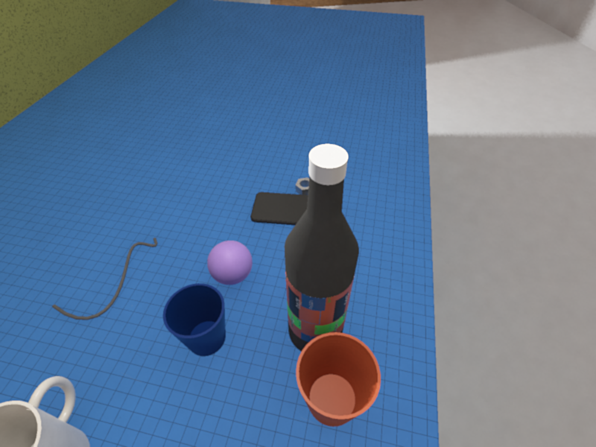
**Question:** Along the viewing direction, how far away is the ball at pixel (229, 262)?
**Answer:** About 504 mm.

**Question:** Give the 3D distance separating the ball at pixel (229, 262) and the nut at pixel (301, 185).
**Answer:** About 252 mm.

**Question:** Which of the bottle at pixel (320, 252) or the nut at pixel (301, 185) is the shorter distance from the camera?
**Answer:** The bottle.

